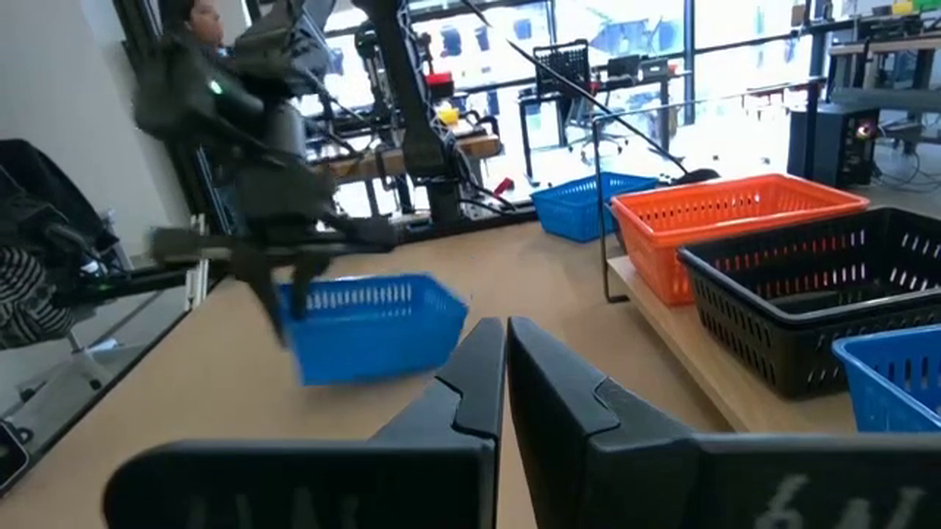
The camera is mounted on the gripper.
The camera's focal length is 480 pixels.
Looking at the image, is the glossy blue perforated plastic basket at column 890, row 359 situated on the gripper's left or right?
Right.
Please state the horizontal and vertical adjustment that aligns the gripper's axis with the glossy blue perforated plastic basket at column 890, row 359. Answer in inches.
7.5 in to the right, 2.6 in down.
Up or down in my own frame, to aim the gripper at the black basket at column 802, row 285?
Down.
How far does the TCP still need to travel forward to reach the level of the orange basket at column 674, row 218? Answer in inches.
15.0 in.
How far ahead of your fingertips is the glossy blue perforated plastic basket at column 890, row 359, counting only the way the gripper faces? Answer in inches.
4.0 in.
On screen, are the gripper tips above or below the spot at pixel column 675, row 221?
Below.
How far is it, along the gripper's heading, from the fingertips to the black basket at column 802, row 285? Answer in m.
0.239 m.
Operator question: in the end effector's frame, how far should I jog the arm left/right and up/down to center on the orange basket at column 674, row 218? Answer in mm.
198 mm to the right, 71 mm down.
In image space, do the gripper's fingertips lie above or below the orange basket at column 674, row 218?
Below.
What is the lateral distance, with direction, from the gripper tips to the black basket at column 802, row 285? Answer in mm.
243 mm to the right.
